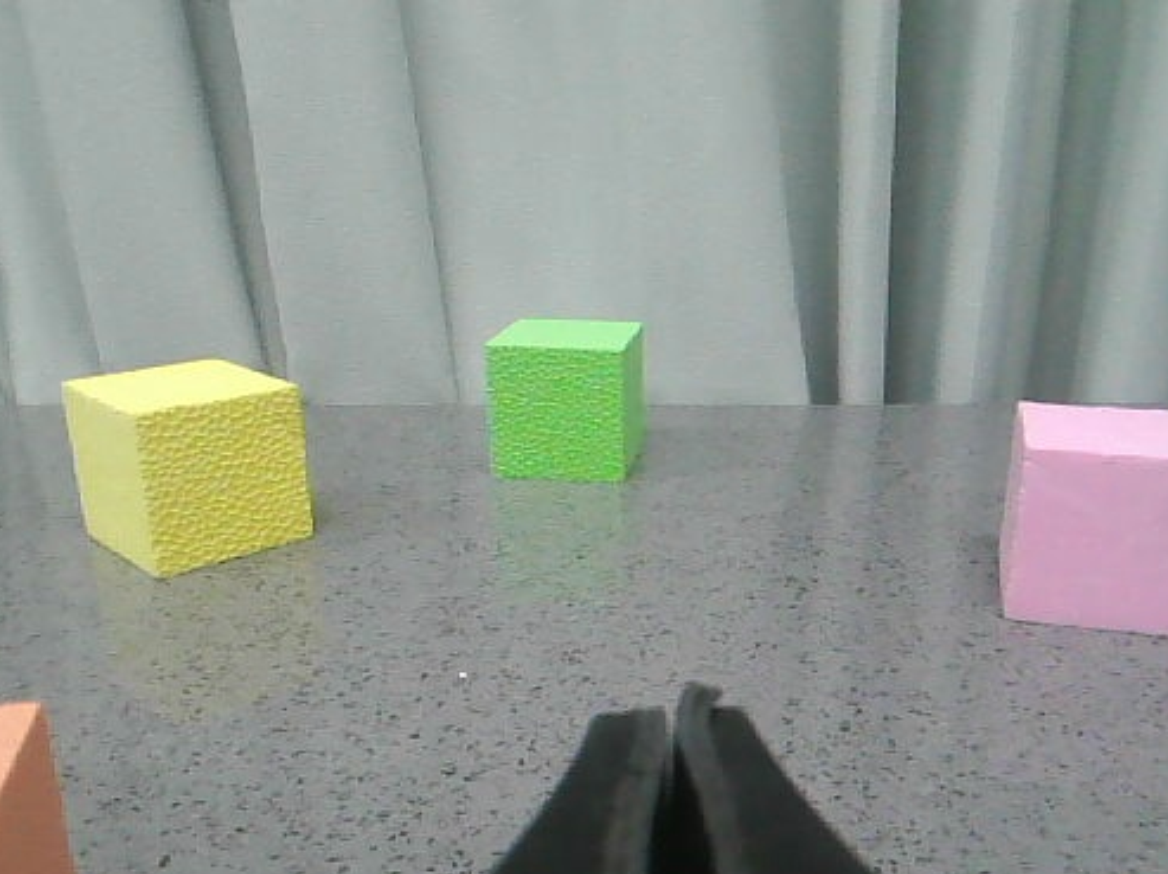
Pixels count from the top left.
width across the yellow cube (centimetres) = 8.5
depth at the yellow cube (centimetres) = 40.4
